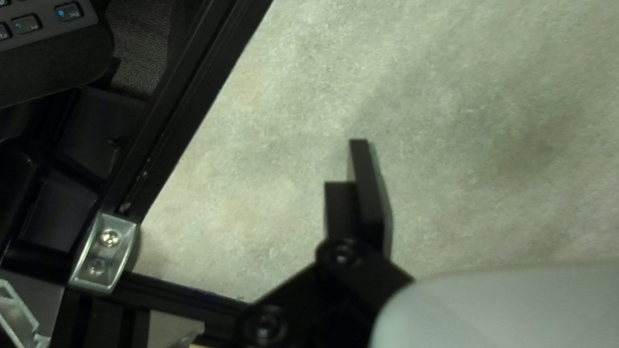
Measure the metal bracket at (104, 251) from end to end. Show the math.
True span ~ 3.4 cm
Endpoints: (90, 290), (118, 217)
Span in the image = sqrt((118 - 90)**2 + (290 - 217)**2) = 78 px
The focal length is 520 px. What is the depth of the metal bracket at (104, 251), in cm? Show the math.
Depth = focal length * true span / span in the image = 520 * 3.4 / 78 = 22.7 cm
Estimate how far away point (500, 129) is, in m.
0.251
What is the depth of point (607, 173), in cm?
28.2
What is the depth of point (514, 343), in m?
0.069
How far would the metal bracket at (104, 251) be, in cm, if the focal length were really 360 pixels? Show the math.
Depth = focal length * true span / span in the image = 360 * 3.4 / 78 = 15.7 cm
